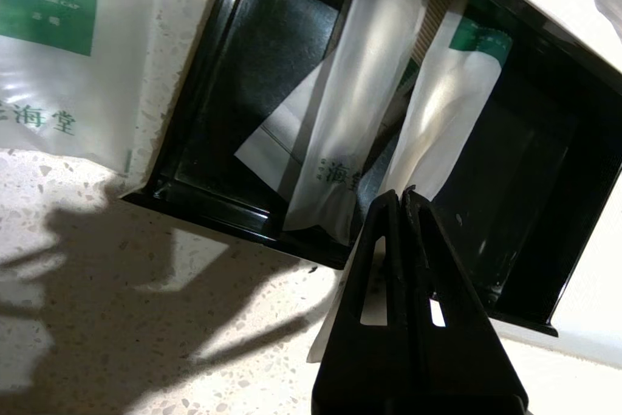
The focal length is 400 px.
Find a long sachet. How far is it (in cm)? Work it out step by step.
Location: (446, 122)
Opposite edges: (413, 93), (475, 122)
Apparent size = √((475 - 413)² + (122 - 93)²) = 68 px
True size ≈ 2.9 cm
Distance from the camera = focal length × true size / apparent size = 400 × 2.9 / 68 = 17.1 cm
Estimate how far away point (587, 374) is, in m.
0.316
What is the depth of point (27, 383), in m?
0.188
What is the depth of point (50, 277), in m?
0.182
